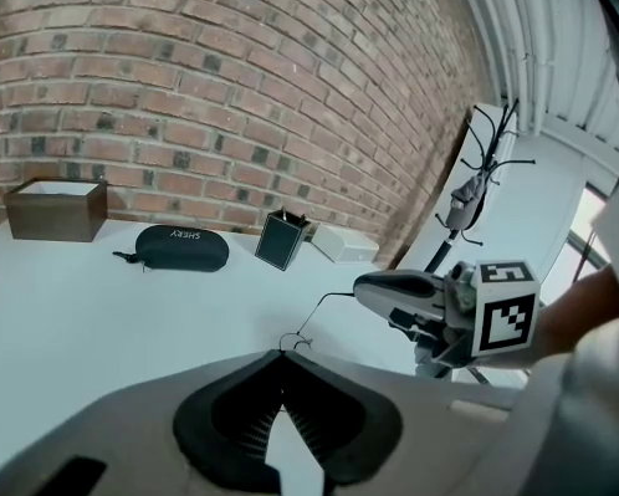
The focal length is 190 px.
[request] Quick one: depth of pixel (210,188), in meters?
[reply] 0.437 m
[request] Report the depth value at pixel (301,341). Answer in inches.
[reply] 11.3 in
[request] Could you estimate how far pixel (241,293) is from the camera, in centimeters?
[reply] 32.1 cm
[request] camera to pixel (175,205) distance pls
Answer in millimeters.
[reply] 403 mm
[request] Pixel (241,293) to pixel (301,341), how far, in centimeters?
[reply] 13.6 cm
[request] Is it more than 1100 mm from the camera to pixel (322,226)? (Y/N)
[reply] N
